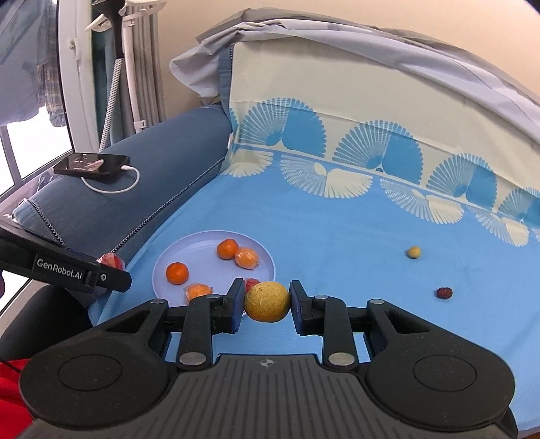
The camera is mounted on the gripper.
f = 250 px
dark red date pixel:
(443, 292)
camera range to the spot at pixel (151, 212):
46 cm.
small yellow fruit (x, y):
(413, 251)
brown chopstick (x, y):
Brown chopstick not visible.
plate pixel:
(198, 244)
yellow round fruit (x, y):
(267, 301)
